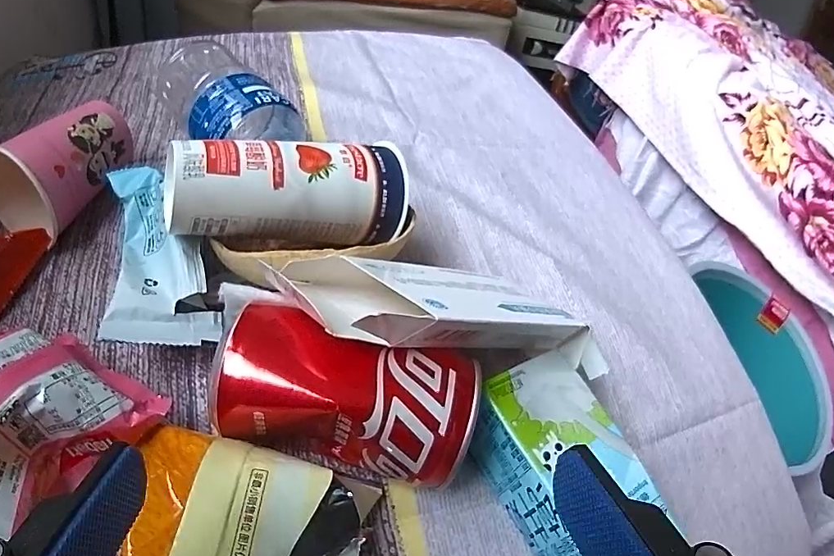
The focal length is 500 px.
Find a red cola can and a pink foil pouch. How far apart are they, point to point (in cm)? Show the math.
Red cola can: pixel (350, 405), depth ≈ 16.6 cm
Pink foil pouch: pixel (32, 426), depth ≈ 16.0 cm
Offset in the image plane ≈ 12.0 cm
Depth offset = 16.6 - 16.0 = 0.6 cm
Distance = sqrt(offset in the image plane^2 + depth offset^2) = sqrt(12.0^2 + 0.6^2) = 12.0 cm
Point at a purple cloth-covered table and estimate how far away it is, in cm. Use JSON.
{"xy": [524, 205], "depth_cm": 32.8}
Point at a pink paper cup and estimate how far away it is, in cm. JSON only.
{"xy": [56, 172], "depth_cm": 23.8}
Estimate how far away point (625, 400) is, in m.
0.239
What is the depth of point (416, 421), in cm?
16.5
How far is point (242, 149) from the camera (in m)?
0.210
